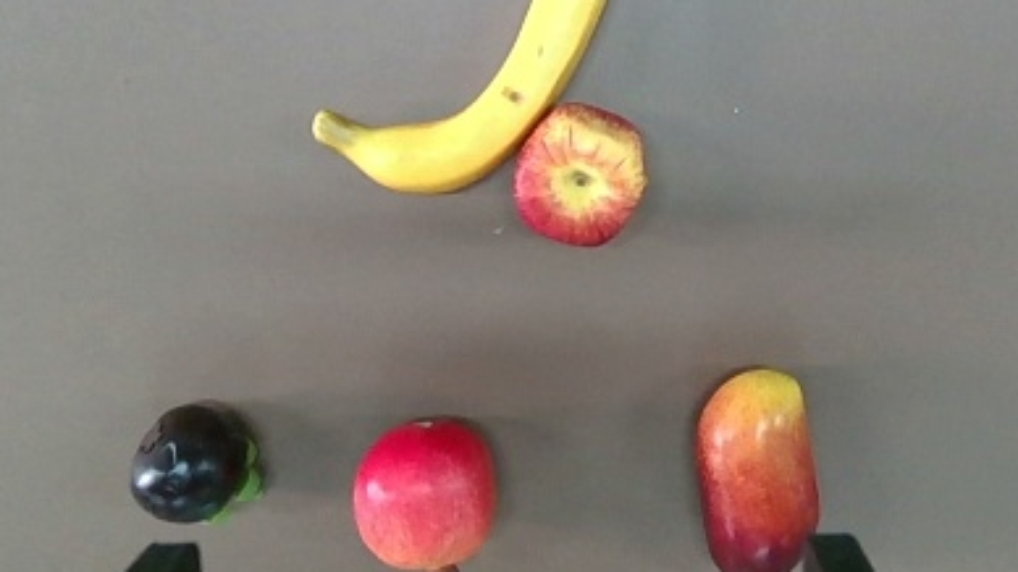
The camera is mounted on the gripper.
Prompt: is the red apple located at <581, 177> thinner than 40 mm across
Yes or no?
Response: No

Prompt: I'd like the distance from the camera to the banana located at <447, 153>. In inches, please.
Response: 20.6 in

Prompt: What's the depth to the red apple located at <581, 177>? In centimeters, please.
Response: 49.7 cm

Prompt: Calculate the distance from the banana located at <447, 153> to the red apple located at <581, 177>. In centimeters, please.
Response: 7.5 cm

